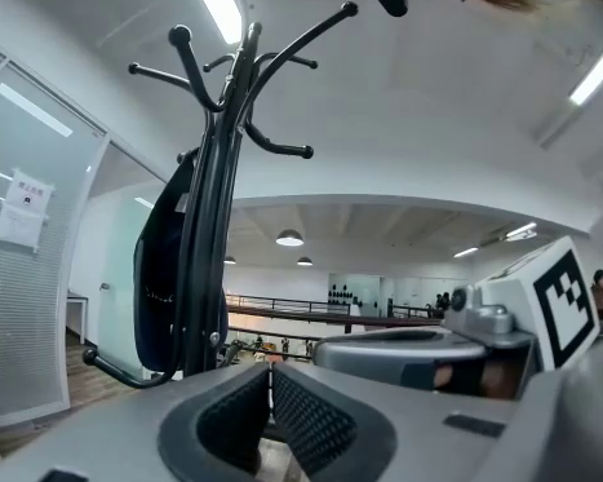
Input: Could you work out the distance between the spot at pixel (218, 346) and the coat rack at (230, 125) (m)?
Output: 0.27 m.
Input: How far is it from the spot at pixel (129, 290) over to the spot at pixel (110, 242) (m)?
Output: 0.70 m.
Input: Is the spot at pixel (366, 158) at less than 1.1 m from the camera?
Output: No.
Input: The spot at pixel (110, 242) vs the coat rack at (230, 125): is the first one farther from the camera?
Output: Yes.
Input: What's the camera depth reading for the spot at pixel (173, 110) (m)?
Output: 1.87 m.
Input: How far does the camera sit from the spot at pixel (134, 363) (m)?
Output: 1.42 m.
